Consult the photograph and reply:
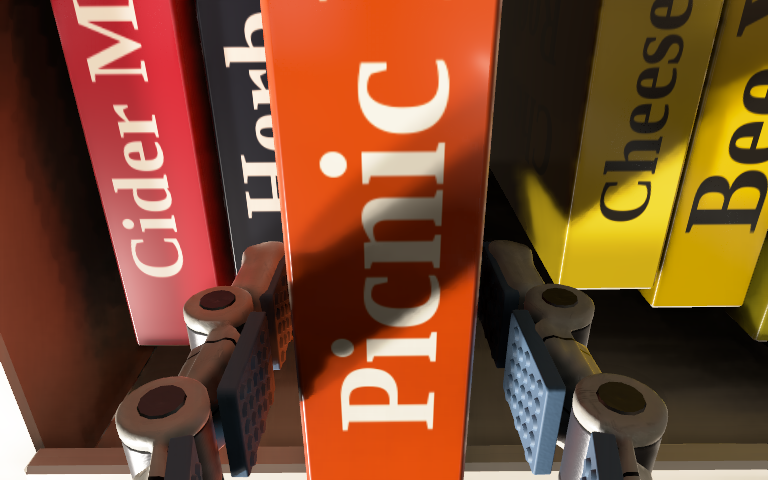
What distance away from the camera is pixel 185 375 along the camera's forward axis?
10.7 centimetres

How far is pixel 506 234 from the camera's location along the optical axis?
374 millimetres

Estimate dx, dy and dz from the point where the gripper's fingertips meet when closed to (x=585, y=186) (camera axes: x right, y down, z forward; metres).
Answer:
(0.066, -0.035, 0.041)

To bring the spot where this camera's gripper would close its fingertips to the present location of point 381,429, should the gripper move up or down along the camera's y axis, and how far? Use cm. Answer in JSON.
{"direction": "down", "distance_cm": 2.3}

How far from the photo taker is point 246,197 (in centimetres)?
18.8

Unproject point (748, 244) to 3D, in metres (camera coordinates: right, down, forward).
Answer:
(0.132, 0.002, 0.196)

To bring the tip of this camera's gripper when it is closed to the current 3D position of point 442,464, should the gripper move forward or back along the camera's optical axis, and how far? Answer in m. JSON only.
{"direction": "back", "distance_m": 0.018}

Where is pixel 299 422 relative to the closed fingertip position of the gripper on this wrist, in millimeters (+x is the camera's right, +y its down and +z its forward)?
(-35, 55, 79)

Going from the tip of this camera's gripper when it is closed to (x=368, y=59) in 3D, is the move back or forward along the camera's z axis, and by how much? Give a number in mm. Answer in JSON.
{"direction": "back", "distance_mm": 56}

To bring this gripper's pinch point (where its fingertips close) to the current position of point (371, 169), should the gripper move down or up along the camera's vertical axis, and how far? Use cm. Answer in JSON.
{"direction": "up", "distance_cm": 3.0}

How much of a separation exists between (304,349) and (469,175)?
47 millimetres

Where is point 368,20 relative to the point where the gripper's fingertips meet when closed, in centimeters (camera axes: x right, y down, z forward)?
(-0.3, -5.0, -5.8)

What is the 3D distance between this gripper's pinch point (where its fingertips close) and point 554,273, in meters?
0.087

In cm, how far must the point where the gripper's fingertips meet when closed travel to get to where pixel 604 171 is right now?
9.0

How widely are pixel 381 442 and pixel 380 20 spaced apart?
0.085 meters

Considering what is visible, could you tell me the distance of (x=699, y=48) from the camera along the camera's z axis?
0.528 ft

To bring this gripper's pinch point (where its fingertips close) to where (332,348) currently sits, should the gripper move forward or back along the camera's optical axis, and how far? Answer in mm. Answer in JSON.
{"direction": "back", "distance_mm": 32}

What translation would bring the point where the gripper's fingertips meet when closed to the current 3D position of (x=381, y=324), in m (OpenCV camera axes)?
(-0.002, -0.002, -0.035)

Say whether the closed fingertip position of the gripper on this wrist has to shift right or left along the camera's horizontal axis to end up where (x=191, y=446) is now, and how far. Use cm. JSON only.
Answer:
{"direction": "left", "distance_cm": 3.1}

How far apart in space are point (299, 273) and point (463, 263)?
0.098 ft
